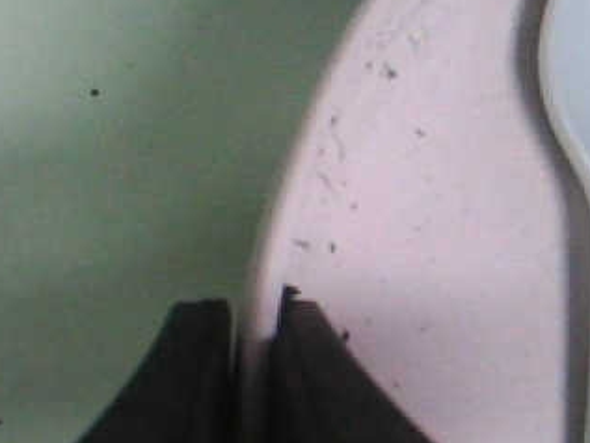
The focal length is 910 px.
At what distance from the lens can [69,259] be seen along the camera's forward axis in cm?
18.3

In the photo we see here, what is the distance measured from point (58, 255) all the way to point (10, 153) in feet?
0.07

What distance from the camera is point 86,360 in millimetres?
184

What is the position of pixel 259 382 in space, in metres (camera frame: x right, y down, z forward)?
(-0.004, 0.020, 0.113)

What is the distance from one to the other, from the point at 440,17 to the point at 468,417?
0.07 m

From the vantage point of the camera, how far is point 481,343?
165mm

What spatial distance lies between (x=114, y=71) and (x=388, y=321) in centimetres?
8.4

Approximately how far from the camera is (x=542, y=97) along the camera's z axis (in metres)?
0.18

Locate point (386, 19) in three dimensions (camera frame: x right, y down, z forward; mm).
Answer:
(15, -32, 145)

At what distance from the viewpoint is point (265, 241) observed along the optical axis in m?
0.12

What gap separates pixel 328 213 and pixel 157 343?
0.04m

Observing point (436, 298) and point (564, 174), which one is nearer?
point (436, 298)

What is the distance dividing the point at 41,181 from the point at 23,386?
0.130 ft

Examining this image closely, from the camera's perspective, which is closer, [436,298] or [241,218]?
[436,298]

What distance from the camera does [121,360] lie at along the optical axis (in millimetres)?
188

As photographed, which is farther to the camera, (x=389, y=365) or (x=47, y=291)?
(x=47, y=291)

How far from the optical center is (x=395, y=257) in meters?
0.15

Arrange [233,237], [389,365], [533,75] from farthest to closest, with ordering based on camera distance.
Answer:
[233,237] → [533,75] → [389,365]

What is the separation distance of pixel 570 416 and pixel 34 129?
0.12 metres

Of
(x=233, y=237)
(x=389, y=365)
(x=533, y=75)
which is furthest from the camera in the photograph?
(x=233, y=237)

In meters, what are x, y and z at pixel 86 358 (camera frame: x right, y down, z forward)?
(-0.042, 0.027, 0.184)

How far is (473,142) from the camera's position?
0.538 ft

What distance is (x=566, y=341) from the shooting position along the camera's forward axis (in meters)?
0.18
